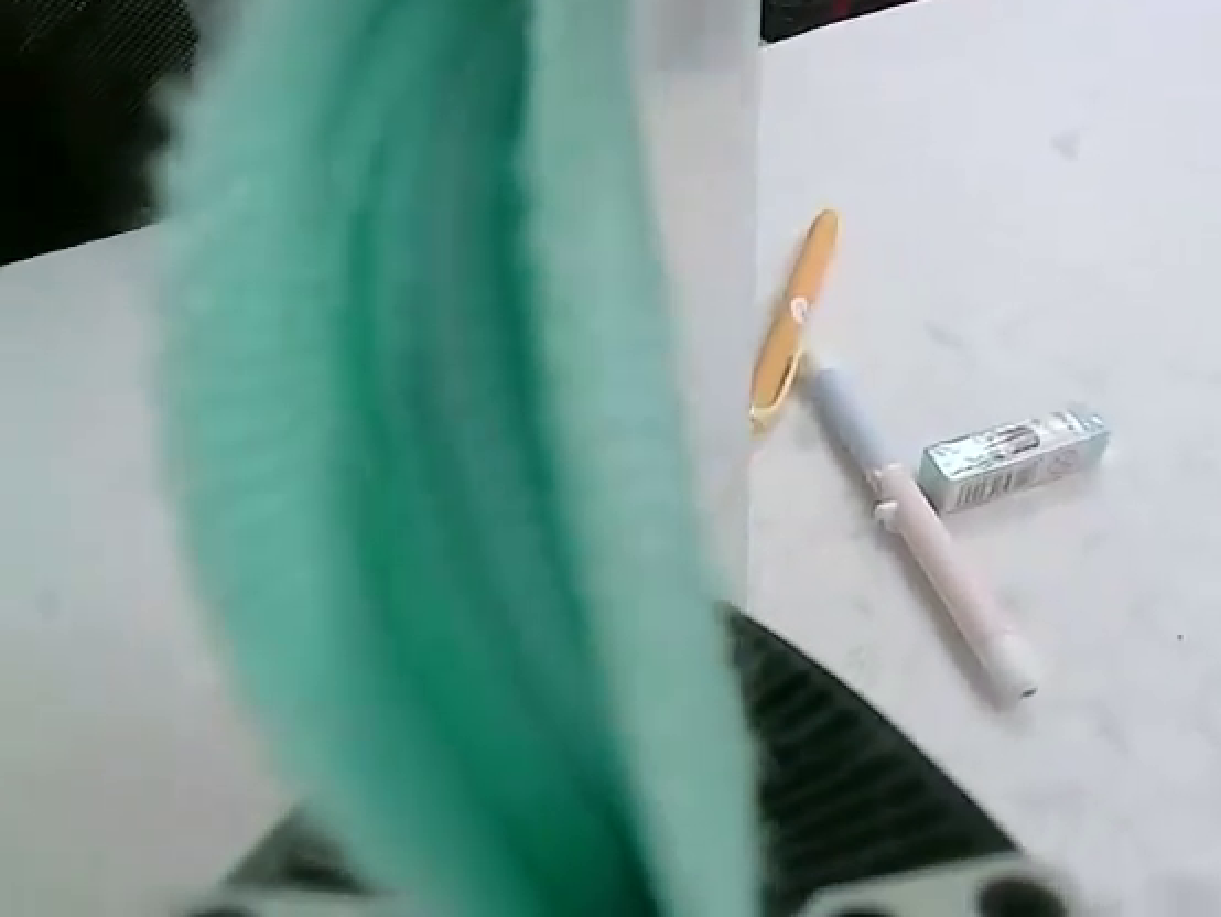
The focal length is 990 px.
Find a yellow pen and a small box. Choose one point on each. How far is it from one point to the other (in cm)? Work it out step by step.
Yellow pen: at (776, 367), depth ≈ 35.1 cm
Small box: at (973, 470), depth ≈ 30.6 cm
Offset in the image plane ≈ 6.6 cm
Depth offset = 35.1 - 30.6 = 4.5 cm
Straight-line distance = √(offset in the image plane² + depth offset²) = √(6.6² + 4.5²) = 8.0 cm
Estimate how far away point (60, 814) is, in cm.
24.7
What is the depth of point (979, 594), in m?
0.28
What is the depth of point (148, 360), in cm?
36.8
